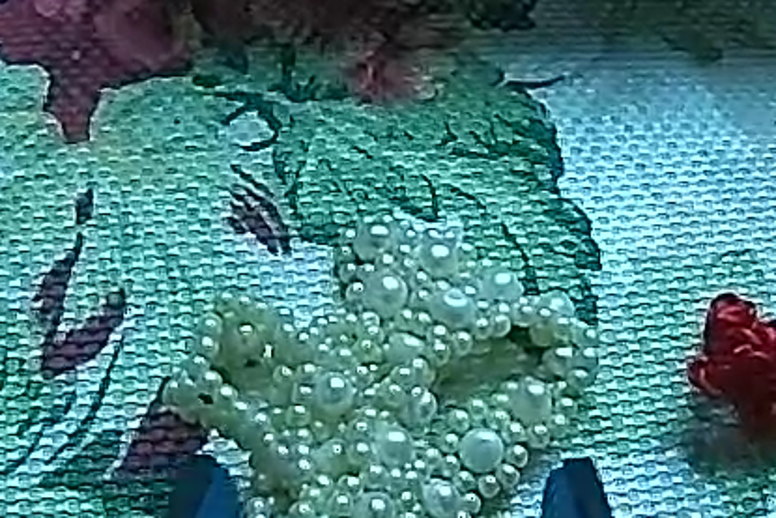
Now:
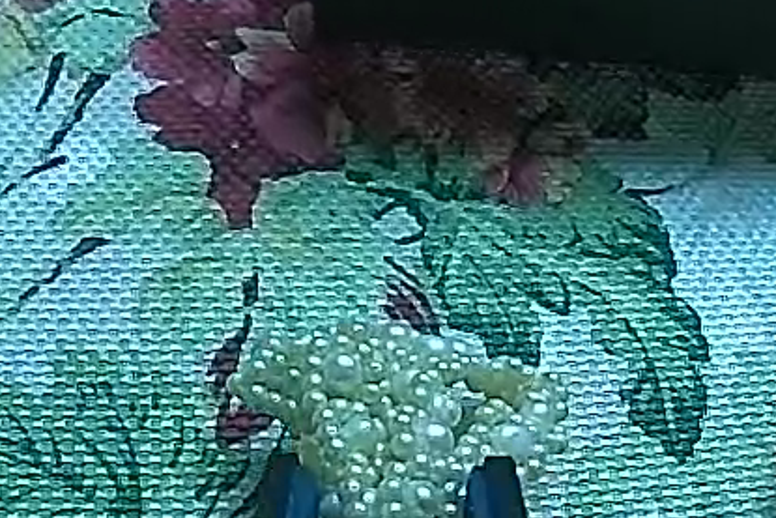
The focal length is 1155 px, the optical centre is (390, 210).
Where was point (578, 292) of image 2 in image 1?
[449, 196]
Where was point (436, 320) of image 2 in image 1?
[286, 233]
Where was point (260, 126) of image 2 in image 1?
[104, 34]
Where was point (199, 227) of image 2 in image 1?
[33, 143]
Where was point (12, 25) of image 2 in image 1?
out of view
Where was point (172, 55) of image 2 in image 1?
out of view
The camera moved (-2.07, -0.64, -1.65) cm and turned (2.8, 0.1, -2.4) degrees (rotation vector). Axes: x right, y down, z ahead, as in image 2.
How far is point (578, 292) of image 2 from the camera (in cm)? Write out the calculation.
In image 1: (449, 196)
Lens distortion: small
Without the rotation = (449, 196) rotated by (-2.8, -0.1, 2.4) degrees = (446, 255)
Disparity in x = 446 - 578 = -132 px
Pixels from centre = 446 - 390 = 56 px
Depth = (focal length * move right - pixels from centre * move ahead) / disparity = (1155 * (-2.07) - 56 * (-1.65)) / (-132) = (-2390.85 - (-92.4)) / (-132) = -2298.45 / (-132) = 17.4 cm
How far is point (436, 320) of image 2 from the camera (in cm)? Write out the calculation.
In image 1: (286, 233)
Lens distortion: small
Without the rotation = (286, 233) rotated by (-2.8, -0.1, 2.4) degrees = (282, 285)
Disparity in x = 282 - 436 = -154 px
Pixels from centre = 282 - 390 = -108 px
Depth = (focal length * move right - pixels from centre * move ahead) / disparity = (1155 * (-2.07) - (-108) * (-1.65)) / (-154) = (-2390.85 - 178.2) / (-154) = -2569.05 / (-154) = 16.7 cm
